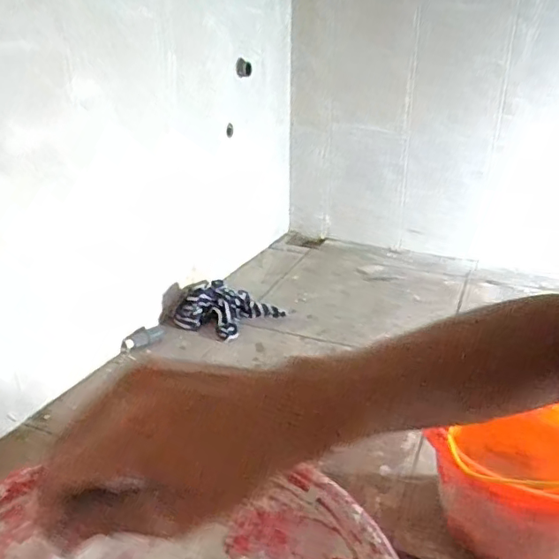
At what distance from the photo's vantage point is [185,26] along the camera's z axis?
119.2 cm

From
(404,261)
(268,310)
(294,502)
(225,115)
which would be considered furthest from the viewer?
(404,261)

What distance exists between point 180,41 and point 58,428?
834 mm

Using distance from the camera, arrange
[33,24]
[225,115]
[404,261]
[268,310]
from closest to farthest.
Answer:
[33,24] → [268,310] → [225,115] → [404,261]

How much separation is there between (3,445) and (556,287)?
1489 millimetres

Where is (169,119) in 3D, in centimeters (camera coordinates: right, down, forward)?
(-27.4, -40.0, 139.0)

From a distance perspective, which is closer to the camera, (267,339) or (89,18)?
(89,18)

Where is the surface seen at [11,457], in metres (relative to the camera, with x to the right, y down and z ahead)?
(-0.468, 0.311, 0.968)

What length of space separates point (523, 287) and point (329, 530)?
4.752ft

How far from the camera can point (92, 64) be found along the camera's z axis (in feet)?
3.768

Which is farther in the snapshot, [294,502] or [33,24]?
[33,24]

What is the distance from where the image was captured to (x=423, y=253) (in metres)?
1.797

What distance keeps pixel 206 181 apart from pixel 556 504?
1.299m

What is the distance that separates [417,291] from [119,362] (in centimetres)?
80.9

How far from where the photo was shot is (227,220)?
1.865m

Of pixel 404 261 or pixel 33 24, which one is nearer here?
pixel 33 24

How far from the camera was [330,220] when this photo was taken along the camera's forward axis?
74.05 inches

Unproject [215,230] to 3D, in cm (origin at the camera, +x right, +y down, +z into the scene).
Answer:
(-21.7, -16.9, 190.0)

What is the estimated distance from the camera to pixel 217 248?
76.95 inches

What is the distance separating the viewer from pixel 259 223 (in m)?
1.931

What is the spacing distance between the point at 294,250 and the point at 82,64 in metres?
0.892

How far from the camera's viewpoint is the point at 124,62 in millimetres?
1173

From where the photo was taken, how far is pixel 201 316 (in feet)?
4.350
